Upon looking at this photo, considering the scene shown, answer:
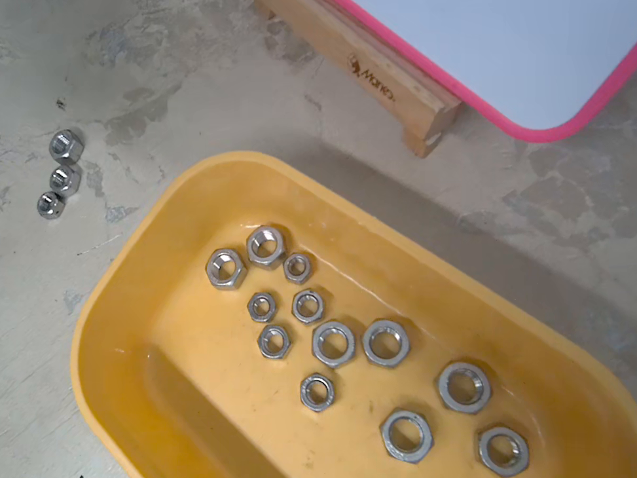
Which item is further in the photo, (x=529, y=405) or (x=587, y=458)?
(x=529, y=405)

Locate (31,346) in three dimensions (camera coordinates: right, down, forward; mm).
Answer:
(-218, 75, 295)

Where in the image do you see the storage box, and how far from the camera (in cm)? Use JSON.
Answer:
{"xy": [97, 363], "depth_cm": 23.0}

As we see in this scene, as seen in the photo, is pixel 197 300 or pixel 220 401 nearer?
pixel 220 401

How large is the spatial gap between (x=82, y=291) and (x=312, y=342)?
17.9cm

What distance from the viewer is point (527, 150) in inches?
11.71

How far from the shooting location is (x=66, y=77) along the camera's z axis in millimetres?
374

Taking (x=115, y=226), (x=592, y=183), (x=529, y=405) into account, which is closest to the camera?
(x=529, y=405)

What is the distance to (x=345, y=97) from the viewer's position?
0.327m

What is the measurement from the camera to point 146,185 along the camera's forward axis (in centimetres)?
32.6

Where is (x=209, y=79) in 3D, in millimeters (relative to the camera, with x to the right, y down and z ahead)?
(-88, -117, 349)

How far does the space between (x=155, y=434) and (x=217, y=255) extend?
0.111 meters

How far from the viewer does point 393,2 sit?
10.25 inches

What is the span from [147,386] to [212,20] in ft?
0.907

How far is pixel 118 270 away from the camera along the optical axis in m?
0.231

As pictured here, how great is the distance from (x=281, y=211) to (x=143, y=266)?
0.298 feet

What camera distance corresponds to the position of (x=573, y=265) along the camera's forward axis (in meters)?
0.273

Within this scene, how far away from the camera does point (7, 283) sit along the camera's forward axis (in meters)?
0.315
